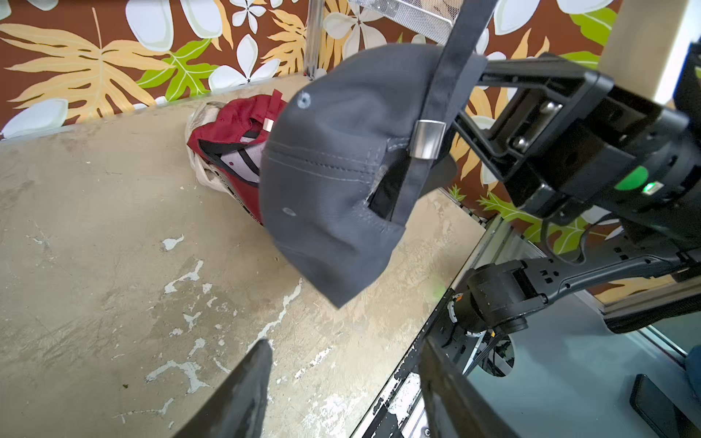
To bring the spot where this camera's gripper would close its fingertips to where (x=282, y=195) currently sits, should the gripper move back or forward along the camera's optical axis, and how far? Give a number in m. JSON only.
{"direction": "forward", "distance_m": 0.051}

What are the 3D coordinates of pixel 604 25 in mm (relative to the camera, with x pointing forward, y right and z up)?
(379, 398, 276)

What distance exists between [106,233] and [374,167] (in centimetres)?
47.2

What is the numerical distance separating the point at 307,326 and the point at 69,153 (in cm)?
52.4

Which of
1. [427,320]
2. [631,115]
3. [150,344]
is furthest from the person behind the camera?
[427,320]

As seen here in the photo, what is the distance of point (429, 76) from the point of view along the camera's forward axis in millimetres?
126

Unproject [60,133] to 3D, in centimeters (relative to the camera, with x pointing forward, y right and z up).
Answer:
(46.7, -54.8, 14.6)

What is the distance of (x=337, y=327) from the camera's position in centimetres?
39.4

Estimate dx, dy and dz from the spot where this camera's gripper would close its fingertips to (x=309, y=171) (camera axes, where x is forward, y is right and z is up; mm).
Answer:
(39, -21, 73)

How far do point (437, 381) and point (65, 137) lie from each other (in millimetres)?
707

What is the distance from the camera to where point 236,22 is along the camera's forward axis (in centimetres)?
61.0

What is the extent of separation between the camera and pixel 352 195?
0.459ft

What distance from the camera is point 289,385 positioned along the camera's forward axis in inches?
13.26

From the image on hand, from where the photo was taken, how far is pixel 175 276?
0.376 m

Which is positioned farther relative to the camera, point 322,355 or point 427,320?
point 427,320

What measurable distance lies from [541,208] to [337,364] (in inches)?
13.15

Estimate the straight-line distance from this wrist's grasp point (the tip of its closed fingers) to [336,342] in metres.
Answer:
0.316

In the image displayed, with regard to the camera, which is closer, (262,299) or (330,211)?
(330,211)

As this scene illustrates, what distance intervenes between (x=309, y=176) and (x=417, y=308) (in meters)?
0.387

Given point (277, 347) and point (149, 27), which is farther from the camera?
point (149, 27)

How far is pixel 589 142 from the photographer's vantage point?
4.79 inches

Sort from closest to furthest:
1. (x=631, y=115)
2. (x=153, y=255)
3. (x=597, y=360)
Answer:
1. (x=631, y=115)
2. (x=153, y=255)
3. (x=597, y=360)

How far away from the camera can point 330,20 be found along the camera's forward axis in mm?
730

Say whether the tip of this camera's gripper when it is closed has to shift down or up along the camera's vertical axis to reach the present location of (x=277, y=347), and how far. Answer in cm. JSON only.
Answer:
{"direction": "down", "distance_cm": 13.0}

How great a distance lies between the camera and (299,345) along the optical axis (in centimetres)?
36.7

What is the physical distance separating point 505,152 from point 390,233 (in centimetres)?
8.5

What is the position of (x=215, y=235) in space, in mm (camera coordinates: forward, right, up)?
(427, -231, -33)
